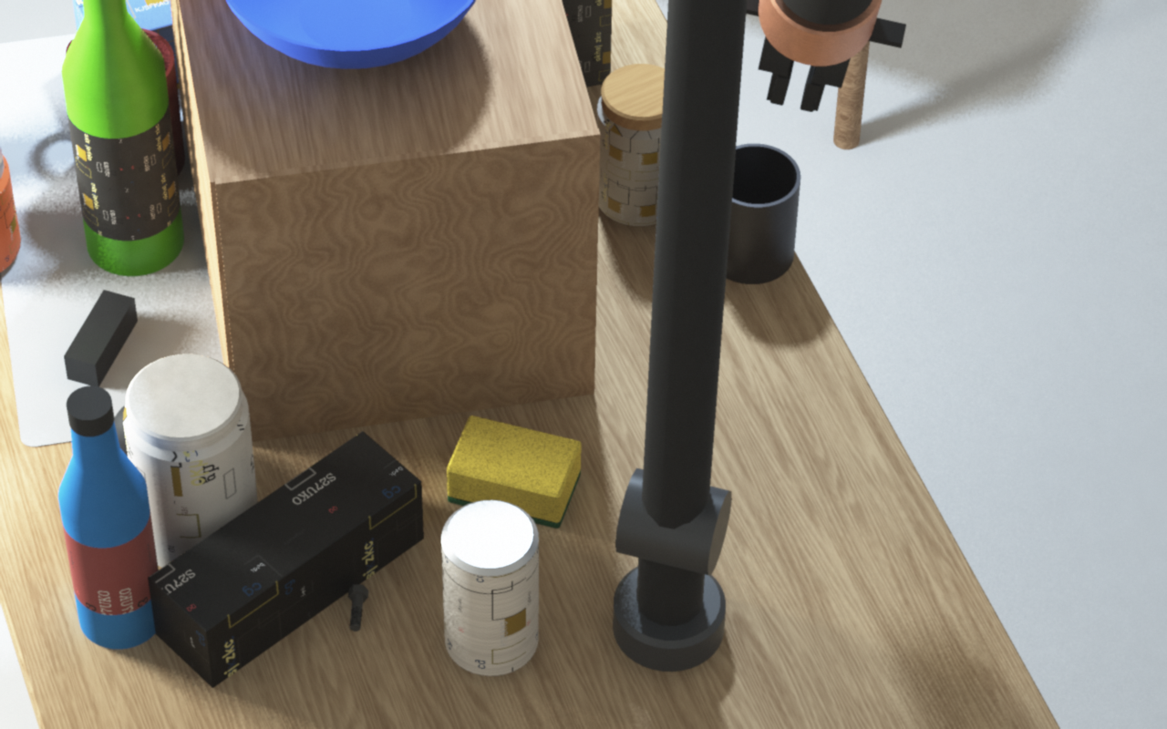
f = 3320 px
The distance from the jar at [630, 143] to the bottle at [107, 528] is 1.8 feet.
The Euclidean distance from the box at [286, 559] to point [449, 492] measures 0.5 feet.
The actual distance between point [694, 391] and the mug at [762, 214] is close to 1.3 feet.
The distance of point [382, 371] from point [244, 337] is about 0.4 feet.
In this image, the depth of the mug at [762, 214] is roughly 8.3 feet.
